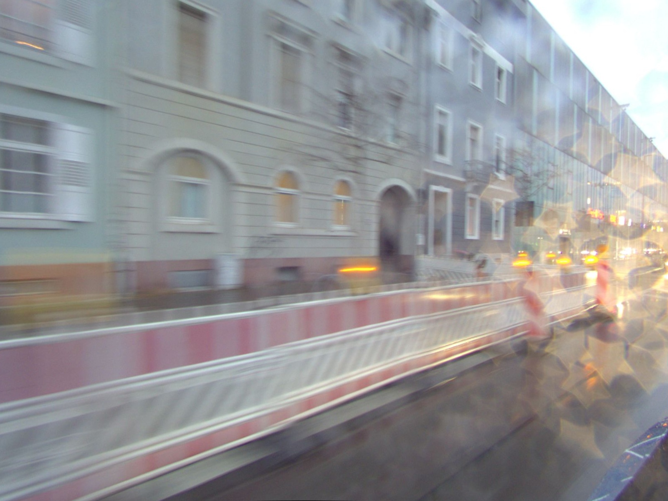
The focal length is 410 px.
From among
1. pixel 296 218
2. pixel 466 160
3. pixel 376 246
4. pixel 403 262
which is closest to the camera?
pixel 296 218

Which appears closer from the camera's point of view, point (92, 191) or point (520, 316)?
point (520, 316)

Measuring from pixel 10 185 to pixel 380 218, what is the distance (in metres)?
14.6

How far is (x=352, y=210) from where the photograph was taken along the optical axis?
610 inches

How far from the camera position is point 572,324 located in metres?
10.3

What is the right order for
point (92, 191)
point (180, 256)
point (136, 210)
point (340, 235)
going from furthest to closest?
point (340, 235)
point (180, 256)
point (136, 210)
point (92, 191)

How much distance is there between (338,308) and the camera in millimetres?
9075

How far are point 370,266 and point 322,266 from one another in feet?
8.69

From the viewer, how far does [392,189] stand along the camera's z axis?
1816 centimetres

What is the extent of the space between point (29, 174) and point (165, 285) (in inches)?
149

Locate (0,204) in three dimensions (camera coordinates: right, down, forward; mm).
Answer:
(-6637, -887, 7821)

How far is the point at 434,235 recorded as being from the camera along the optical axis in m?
19.5

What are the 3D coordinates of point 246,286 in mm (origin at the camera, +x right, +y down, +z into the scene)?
(-2498, 977, 11654)

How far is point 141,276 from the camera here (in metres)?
9.69

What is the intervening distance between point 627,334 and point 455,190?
12.1m

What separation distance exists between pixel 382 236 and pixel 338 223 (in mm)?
5149

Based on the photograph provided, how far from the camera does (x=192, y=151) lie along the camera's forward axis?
35.3 feet

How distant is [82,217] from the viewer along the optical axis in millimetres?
8701

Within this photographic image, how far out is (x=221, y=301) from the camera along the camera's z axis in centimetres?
927

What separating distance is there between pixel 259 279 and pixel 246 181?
110 inches

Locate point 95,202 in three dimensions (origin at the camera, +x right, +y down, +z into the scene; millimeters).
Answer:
(-5313, -1037, 8896)

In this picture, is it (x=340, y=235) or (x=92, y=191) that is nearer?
(x=92, y=191)

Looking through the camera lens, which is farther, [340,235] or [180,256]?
[340,235]
